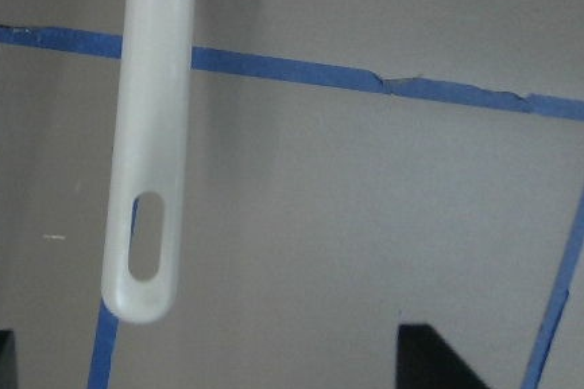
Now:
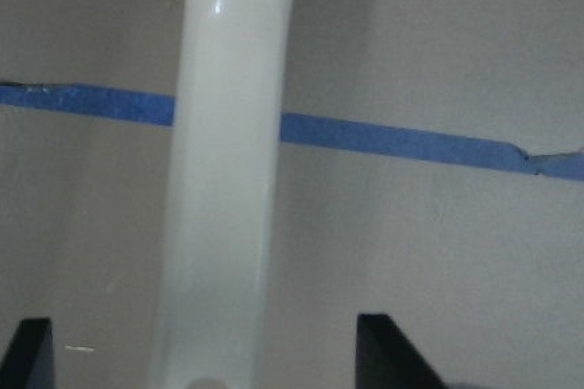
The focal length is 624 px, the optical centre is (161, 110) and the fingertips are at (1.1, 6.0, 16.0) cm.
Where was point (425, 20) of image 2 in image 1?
out of view
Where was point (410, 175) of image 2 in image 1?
[298, 95]
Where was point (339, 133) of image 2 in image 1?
[245, 64]
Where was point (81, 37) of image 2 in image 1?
out of view
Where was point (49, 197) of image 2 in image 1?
[30, 114]
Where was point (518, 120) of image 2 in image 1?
[373, 53]
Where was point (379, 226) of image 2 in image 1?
[277, 136]
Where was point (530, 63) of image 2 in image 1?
[379, 10]
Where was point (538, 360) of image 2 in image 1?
[402, 241]
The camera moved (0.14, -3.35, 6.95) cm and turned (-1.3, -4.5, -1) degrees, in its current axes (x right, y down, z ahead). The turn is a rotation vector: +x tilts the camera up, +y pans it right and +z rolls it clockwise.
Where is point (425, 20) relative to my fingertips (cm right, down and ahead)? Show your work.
Same point in image 1: out of view, so can't triangulate
Depth by eye: about 19.4 cm
Right of the camera = (x - centre x) * depth / focal length = (425 - 161) * 19.4 / 624 = 8.2 cm
Down from the camera = (y - centre y) * depth / focal length = (20 - 110) * 19.4 / 624 = -2.8 cm
From the fingertips = (right, down, depth) - fingertips = (8.2, -2.8, 19.4) - (1.1, 6.0, 16.0) = (7.1, -8.8, 3.4) cm
Between the fingers? no
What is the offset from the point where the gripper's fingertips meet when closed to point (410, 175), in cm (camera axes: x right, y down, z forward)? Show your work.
Same point in image 1: (298, 95)
Lens distortion: small
Corrected for the turn = (298, 95) rotated by (1.3, 4.5, 1) degrees = (351, 83)
Shift in y = 83 - 175 = -92 px
Pixels from centre = 83 - 110 = -27 px
Depth = (focal length * move down - pixels from centre * move ahead) / shift = (624 * (-3.35) - (-27) * 6.95) / (-92) = (-2090.4 - (-187.65)) / (-92) = -1902.75 / (-92) = 20.7 cm
Right of the camera = (x - centre x) * depth / focal length = (410 - 161) * 20.7 / 624 = 8.3 cm
Down from the camera = (y - centre y) * depth / focal length = (175 - 110) * 20.7 / 624 = 2.2 cm
From the fingertips = (right, down, depth) - fingertips = (8.3, 2.2, 20.7) - (1.1, 6.0, 16.0) = (7.2, -3.8, 4.7) cm
Between the fingers? no
